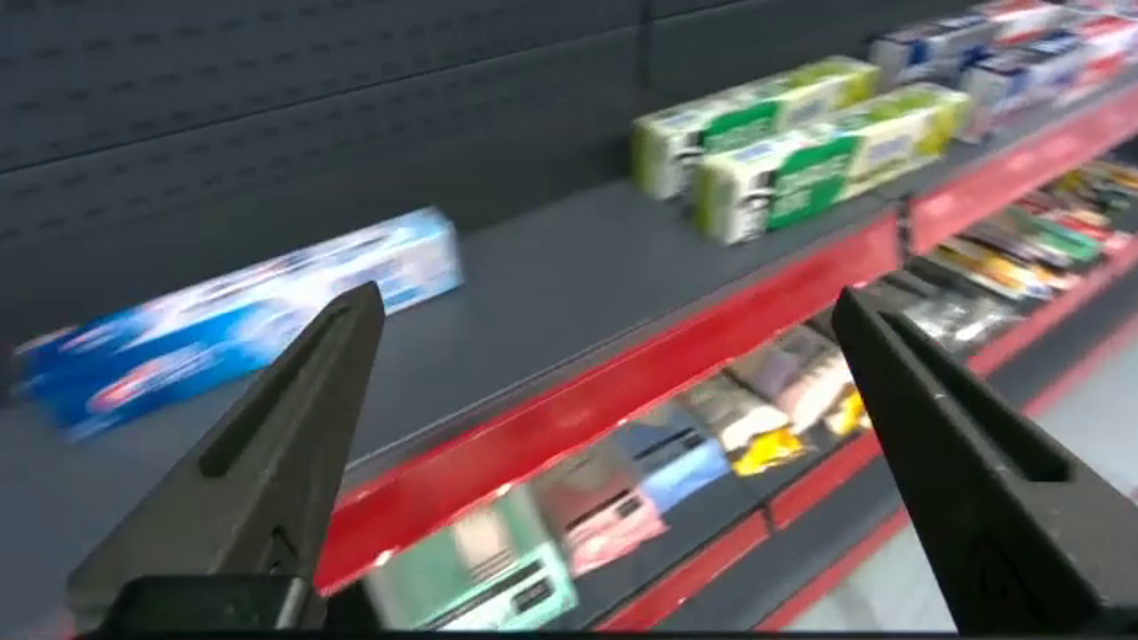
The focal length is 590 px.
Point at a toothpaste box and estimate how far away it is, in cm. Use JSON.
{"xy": [769, 184], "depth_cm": 36.6}
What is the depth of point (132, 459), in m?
0.293
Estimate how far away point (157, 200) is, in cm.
44.7
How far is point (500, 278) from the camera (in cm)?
37.5
